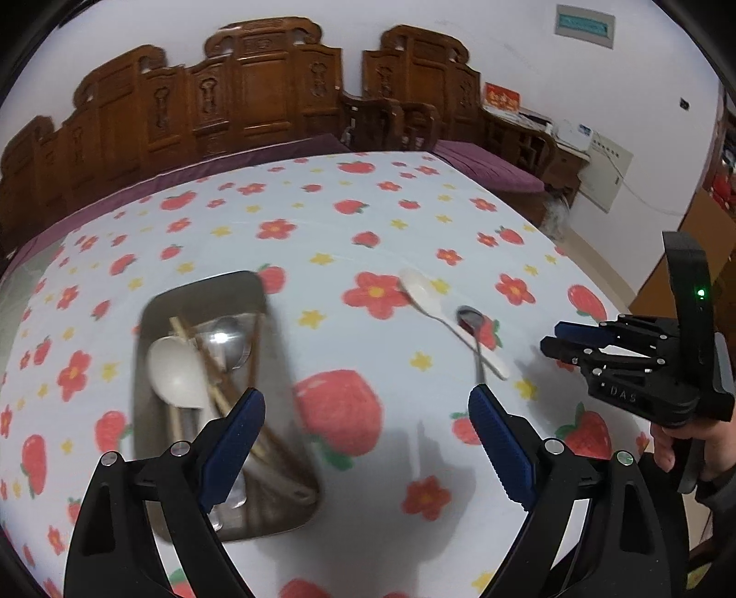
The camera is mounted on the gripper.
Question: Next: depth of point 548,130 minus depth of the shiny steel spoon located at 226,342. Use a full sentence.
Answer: The camera's distance to point 548,130 is greater than its distance to the shiny steel spoon located at 226,342 by 978 millimetres.

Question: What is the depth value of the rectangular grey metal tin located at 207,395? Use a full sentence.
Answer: Relative to the camera, the rectangular grey metal tin located at 207,395 sits at a depth of 184 millimetres.

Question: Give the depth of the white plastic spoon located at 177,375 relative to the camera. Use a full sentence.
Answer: The distance from the camera to the white plastic spoon located at 177,375 is 184 millimetres.

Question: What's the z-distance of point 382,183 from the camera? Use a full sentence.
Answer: Looking through the camera, point 382,183 is about 500 millimetres away.

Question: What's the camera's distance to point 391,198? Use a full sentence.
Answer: The depth at point 391,198 is 458 millimetres.

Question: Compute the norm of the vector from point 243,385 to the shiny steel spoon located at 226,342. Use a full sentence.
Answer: The vector from point 243,385 to the shiny steel spoon located at 226,342 has a length of 40 millimetres.

